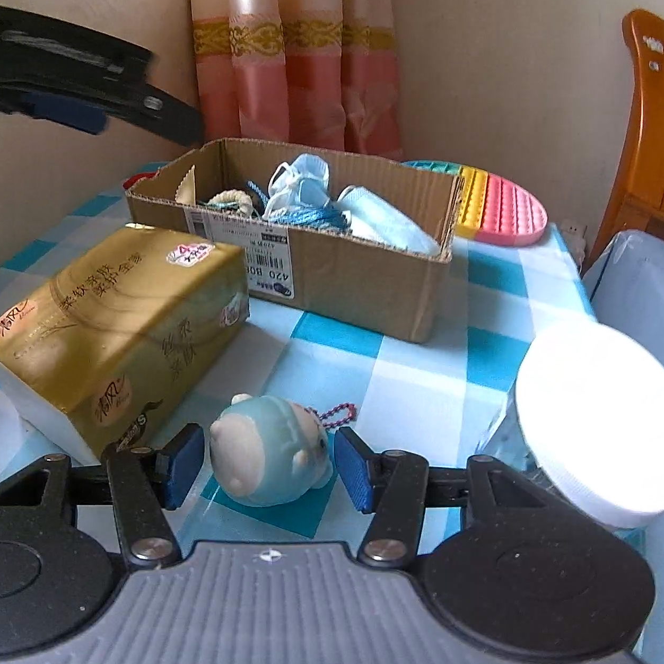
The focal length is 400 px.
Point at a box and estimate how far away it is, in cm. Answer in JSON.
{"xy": [364, 281], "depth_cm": 22.2}
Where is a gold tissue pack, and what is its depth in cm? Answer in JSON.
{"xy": [114, 324], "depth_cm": 16.9}
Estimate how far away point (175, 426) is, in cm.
20.1
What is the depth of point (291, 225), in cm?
21.9
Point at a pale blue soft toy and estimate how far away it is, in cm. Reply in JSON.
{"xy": [270, 448], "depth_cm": 12.0}
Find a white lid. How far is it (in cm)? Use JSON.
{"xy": [602, 419], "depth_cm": 10.7}
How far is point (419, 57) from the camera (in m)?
0.761
